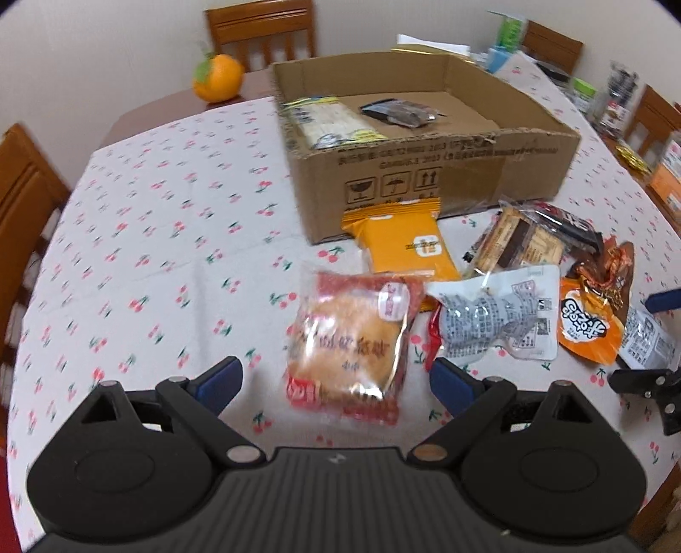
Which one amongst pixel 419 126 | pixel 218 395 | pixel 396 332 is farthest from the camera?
pixel 419 126

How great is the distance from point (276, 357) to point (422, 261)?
4.05 inches

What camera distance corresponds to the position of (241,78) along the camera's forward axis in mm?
392

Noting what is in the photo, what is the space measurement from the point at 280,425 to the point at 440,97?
0.431 m

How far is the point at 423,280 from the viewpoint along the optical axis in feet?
0.571

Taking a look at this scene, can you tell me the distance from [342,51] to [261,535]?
4.556 ft

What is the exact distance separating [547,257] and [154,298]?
11.24 inches

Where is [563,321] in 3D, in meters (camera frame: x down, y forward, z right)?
(0.025, 0.179, 0.158)

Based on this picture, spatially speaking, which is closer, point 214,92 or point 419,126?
point 419,126

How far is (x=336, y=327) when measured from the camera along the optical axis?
0.159m

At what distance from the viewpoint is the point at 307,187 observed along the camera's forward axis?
18.3cm

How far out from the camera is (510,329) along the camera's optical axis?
0.528ft

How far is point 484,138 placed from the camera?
18.0 centimetres

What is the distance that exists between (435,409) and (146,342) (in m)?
0.188

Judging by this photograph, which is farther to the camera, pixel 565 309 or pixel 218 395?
pixel 565 309

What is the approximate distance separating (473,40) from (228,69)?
1325 millimetres

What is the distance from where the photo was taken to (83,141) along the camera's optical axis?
923mm

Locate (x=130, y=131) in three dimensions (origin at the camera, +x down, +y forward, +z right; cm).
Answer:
(-25.1, 39.0, -33.5)

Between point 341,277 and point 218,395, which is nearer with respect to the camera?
point 218,395

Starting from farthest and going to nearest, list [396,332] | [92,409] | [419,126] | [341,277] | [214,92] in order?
[214,92]
[419,126]
[341,277]
[396,332]
[92,409]

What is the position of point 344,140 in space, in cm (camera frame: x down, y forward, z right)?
(-12.3, 24.8, 0.7)

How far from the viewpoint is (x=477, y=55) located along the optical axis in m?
0.952

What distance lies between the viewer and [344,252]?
22.3 centimetres
